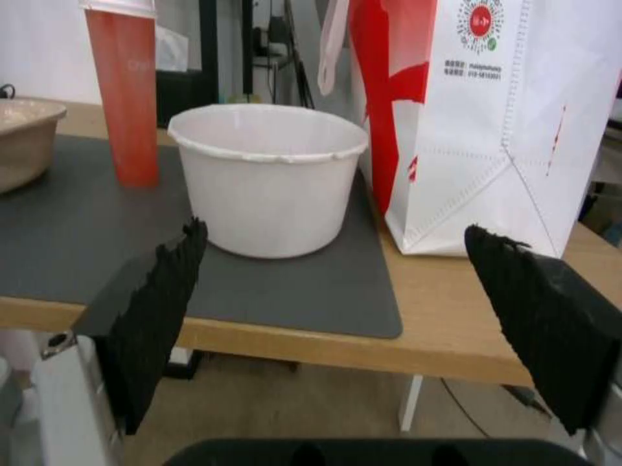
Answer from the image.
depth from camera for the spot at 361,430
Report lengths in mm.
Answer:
~1185 millimeters
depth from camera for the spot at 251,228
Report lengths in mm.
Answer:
~320 millimeters
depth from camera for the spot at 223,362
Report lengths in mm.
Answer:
~1329 millimeters
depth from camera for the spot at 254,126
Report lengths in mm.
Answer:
~474 millimeters
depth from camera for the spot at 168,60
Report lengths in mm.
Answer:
~715 millimeters
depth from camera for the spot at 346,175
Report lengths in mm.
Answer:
~339 millimeters
